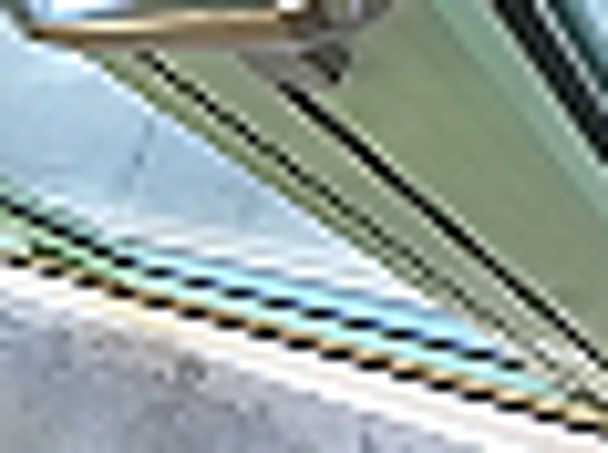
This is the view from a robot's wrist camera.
**depth from camera for the pale floor sill @ 324,375
In feet, please. Number only.**
4.8

**Of pixel 427,427 and pixel 571,77, which one is farther from the camera?**
pixel 427,427

**Which has the larger distance to the camera, pixel 427,36 or pixel 324,406?**
pixel 324,406

**If I'm looking through this camera, how far away is pixel 97,314? In feet, please. Number only.**
5.7

**I want to know how far pixel 66,221 is from the camera. In feet, please. Number only.**
4.9

**Along the viewing direction, how far away is pixel 221,272? In feet, please. Number only.**
4.9

**Distance, pixel 427,36 to the pale floor sill @ 324,375? In feet, please. Number only.**
3.7

